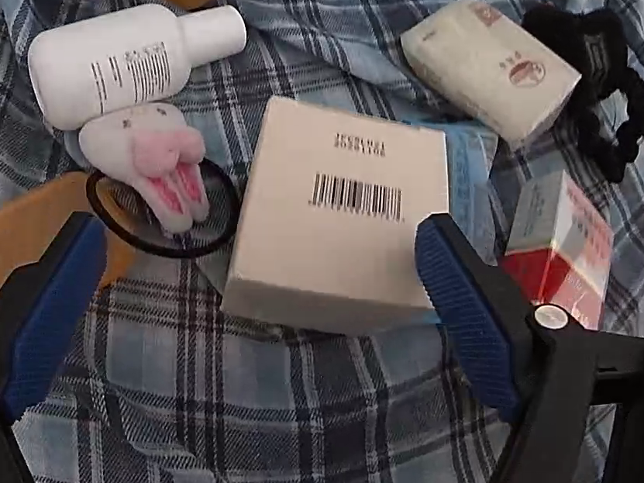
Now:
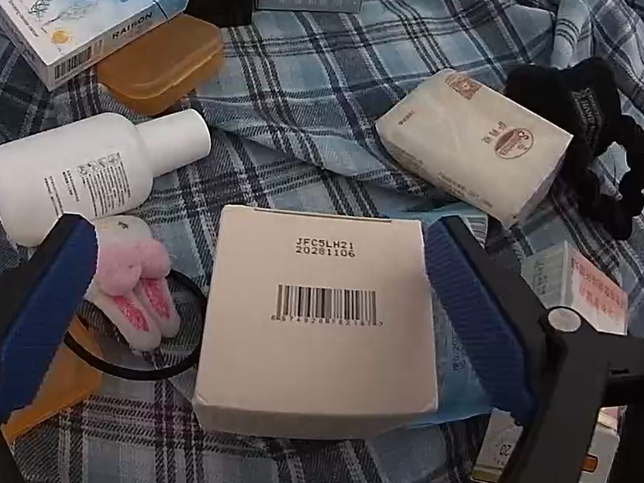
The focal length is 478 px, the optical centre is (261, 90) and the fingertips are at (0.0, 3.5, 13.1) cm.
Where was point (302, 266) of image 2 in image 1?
[339, 158]
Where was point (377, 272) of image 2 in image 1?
[403, 173]
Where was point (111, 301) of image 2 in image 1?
[149, 182]
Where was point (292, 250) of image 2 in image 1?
[331, 142]
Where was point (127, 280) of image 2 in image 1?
[165, 163]
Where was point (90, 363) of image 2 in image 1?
[125, 240]
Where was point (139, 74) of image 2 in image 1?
out of view
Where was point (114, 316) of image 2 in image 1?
[150, 198]
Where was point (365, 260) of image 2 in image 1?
[394, 161]
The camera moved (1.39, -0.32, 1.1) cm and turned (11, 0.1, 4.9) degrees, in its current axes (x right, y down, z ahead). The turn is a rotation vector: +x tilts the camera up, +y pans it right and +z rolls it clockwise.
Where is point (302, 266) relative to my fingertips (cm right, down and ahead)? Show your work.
Same point in image 1: (339, 158)
Lens distortion: small
With the camera's turn undone = (339, 158) rotated by (-11, -0.1, -4.9) degrees = (352, 248)
Parallax in x = 352 - 302 = 50 px
Pixels from centre = 352 - 261 = 91 px
Depth = (focal length * move right - pixels from centre * move ahead) / parallax = (478 * 1.39 - 91 * 1.1) / 50 = (664.42 - 100.1) / 50 = 564.32 / 50 = 11.3 cm
Right of the camera: about 1.0 cm
Down from the camera: about 4.4 cm
From the fingertips = (right, down, depth) - fingertips = (1.0, 4.4, 11.3) - (0.0, 3.5, 13.1) = (1.0, 0.9, -1.8) cm
Would closing now pinch that exact spot? yes
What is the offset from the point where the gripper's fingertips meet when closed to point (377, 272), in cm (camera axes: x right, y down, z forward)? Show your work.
Same point in image 1: (403, 173)
Lens distortion: significant, but it mostly cancels in the depth
With the camera's turn undone = (403, 173) rotated by (-11, -0.1, -4.9) degrees = (420, 258)
Parallax in x = 420 - 377 = 43 px
Pixels from centre = 420 - 261 = 159 px
Depth = (focal length * move right - pixels from centre * move ahead) / parallax = (478 * 1.39 - 159 * 1.1) / 43 = (664.42 - 174.9) / 43 = 489.52 / 43 = 11.4 cm
Right of the camera: about 3.0 cm
Down from the camera: about 4.7 cm
From the fingertips = (right, down, depth) - fingertips = (3.0, 4.7, 11.4) - (0.0, 3.5, 13.1) = (3.0, 1.2, -1.7) cm
Would closing now pinch that exact spot? maybe
